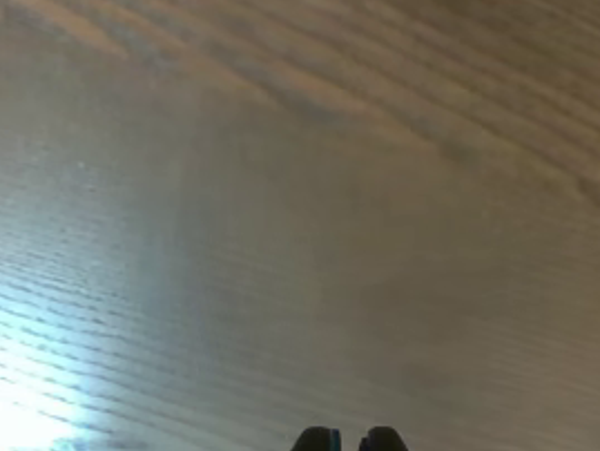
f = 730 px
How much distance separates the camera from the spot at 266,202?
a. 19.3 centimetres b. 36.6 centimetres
b. 36.6 centimetres
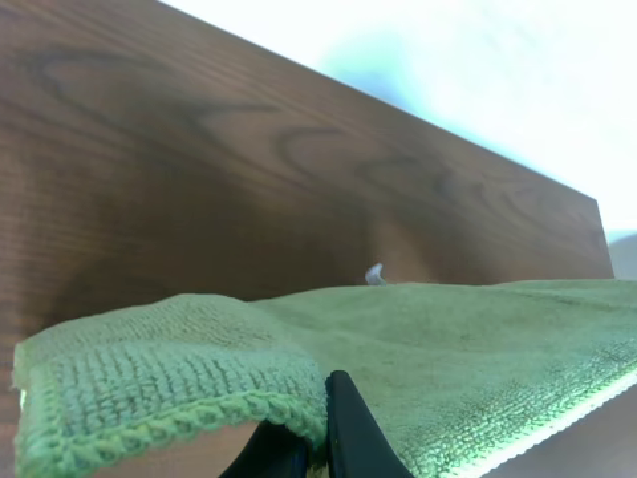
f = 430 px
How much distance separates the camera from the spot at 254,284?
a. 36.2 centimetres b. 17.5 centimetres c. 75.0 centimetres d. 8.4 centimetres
a. 36.2 centimetres
